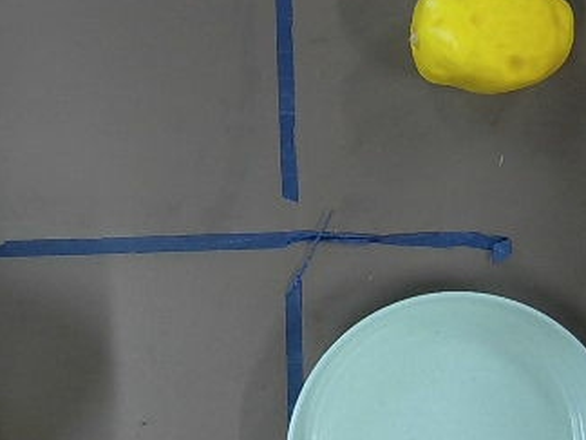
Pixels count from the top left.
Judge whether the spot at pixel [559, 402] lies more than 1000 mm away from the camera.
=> No
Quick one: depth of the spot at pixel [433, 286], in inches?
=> Close to 20.3 in.
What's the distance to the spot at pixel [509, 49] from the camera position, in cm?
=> Roughly 45.2 cm.
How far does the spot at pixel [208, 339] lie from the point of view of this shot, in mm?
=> Around 511 mm.
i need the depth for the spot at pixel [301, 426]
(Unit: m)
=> It's 0.502 m away.
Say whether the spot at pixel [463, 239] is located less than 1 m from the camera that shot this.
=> Yes
